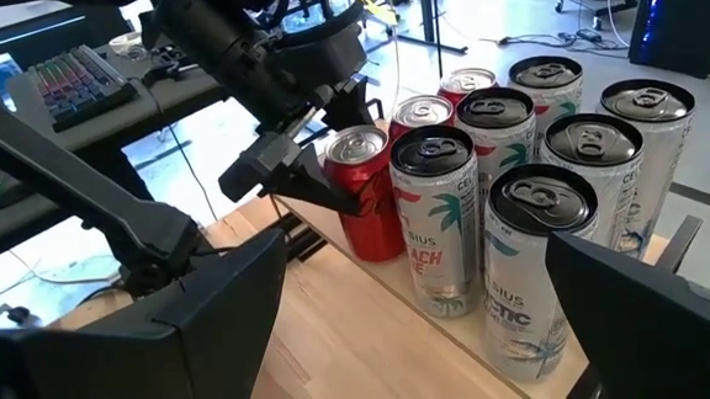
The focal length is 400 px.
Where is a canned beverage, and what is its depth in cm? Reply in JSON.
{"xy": [434, 158], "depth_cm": 25.1}
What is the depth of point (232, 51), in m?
0.288
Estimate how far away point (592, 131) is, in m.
0.243
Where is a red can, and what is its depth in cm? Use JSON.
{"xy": [358, 152], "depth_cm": 33.0}
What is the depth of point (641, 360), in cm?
7.4
